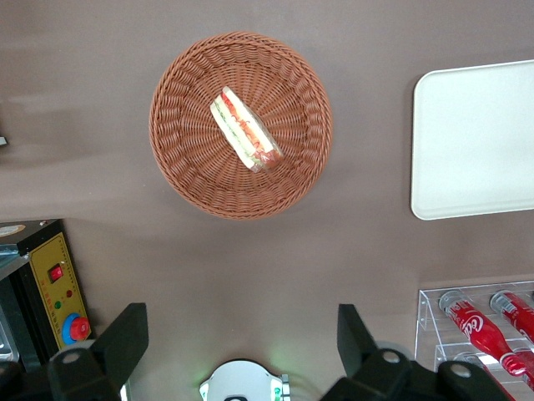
<question>How far is the sandwich from me, looking through this camera?</question>
<answer>47.1 cm.</answer>
<question>Tell me the distance between the camera and the round reddish-brown basket.</question>
<answer>56.7 cm.</answer>
<question>How wide is the round reddish-brown basket, so I know how far to open the claw?</question>
<answer>28.9 cm.</answer>
<question>Estimate the camera's range to the cream tray.</question>
<answer>57.6 cm.</answer>
<question>how far away is the red button from the camera in this shot</question>
<answer>58.6 cm.</answer>
